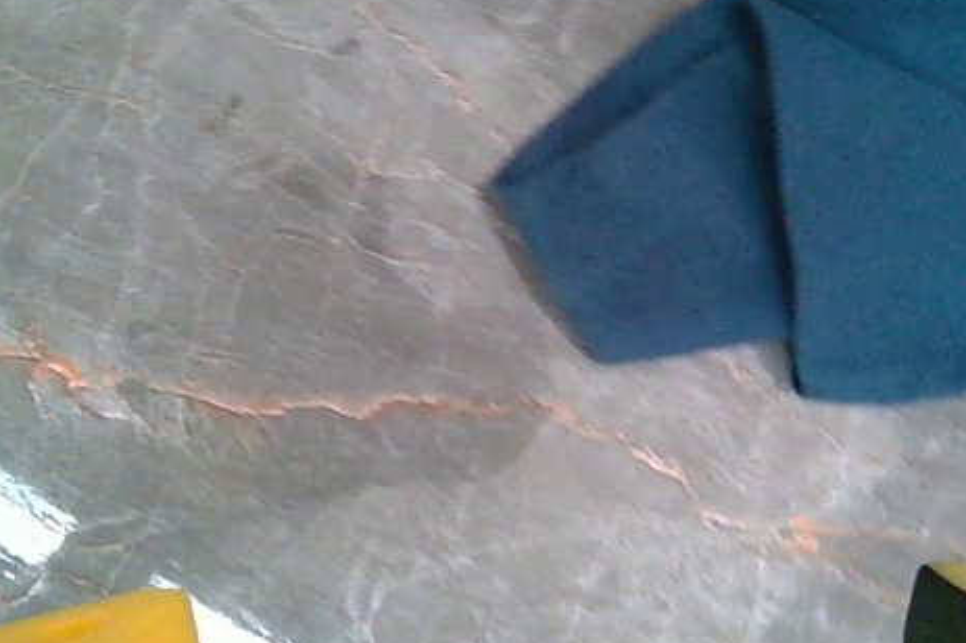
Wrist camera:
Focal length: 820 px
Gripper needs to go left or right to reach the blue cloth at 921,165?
Right.
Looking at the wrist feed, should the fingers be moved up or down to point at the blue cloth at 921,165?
Up.
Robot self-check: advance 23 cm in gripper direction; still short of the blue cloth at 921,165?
No.
